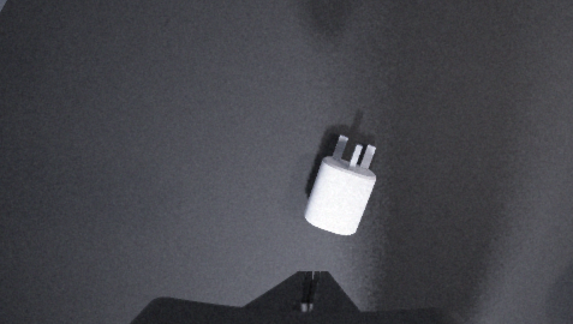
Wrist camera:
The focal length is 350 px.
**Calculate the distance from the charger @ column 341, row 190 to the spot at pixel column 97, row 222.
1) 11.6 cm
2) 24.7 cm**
2

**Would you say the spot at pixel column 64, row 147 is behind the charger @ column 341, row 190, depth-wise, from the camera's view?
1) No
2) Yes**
2

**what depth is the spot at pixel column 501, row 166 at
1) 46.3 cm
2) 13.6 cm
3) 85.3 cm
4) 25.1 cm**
4

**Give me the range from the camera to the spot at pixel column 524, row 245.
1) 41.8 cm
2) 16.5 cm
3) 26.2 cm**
3

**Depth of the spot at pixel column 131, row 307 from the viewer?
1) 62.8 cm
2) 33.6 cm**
2

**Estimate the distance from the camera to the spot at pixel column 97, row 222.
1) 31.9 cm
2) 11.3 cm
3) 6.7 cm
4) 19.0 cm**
1

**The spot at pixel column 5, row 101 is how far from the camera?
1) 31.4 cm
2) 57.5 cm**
1

